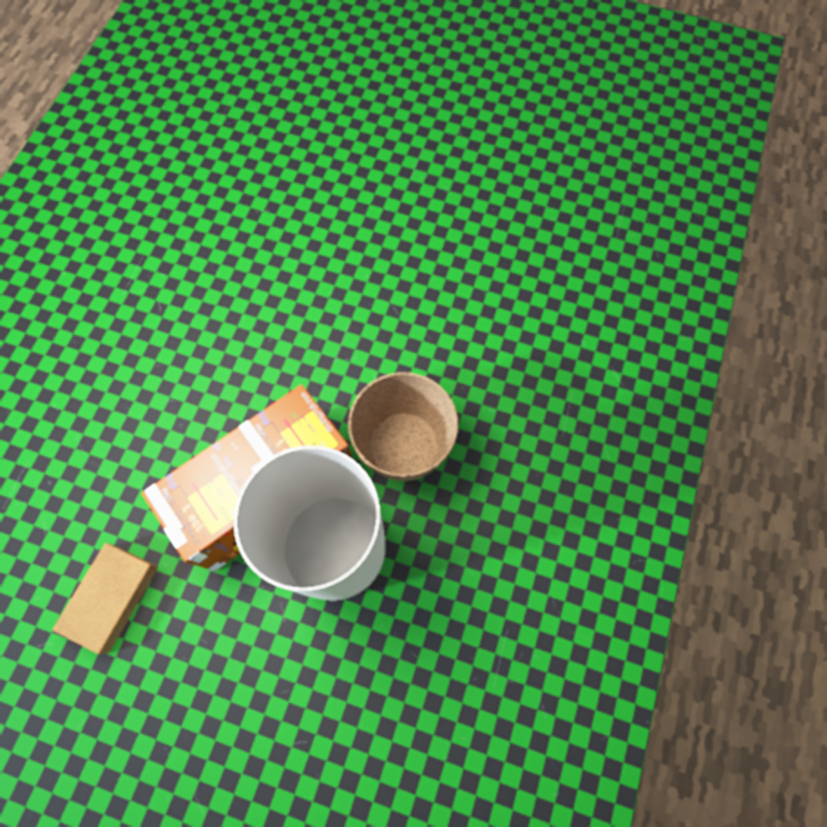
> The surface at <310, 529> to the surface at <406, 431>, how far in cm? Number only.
12.9
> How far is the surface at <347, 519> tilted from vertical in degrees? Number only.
90
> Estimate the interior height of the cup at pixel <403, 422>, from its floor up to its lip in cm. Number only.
6.8
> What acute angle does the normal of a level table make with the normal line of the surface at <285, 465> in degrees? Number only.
90
